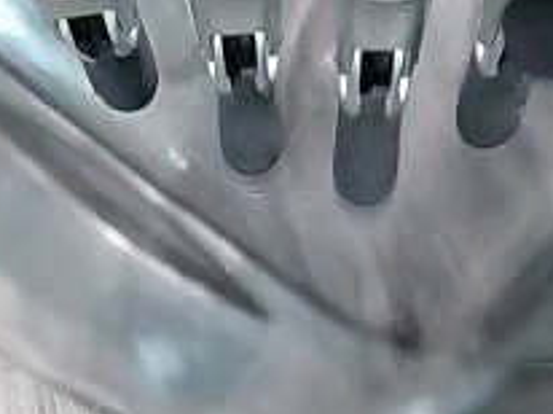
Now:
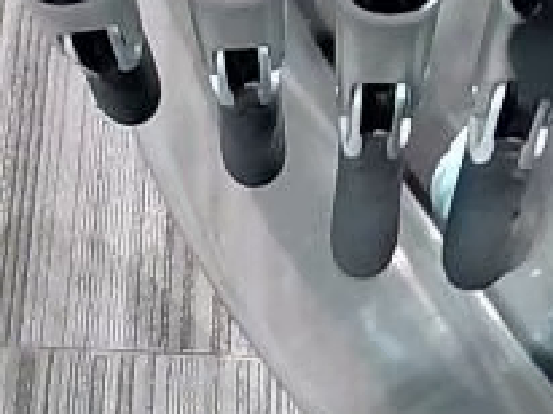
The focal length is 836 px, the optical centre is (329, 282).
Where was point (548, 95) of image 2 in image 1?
on the gripper
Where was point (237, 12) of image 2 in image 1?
on the gripper
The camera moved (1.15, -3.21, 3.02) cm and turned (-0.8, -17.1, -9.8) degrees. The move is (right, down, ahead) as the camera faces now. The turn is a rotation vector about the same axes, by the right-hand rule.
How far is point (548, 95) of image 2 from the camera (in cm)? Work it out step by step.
Match in image 1: it moves with the camera, so can't triangulate
Estimated depth ≈ 7.9 cm
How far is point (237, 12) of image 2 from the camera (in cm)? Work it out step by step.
Match in image 1: it moves with the camera, so can't triangulate
Estimated depth ≈ 14.6 cm
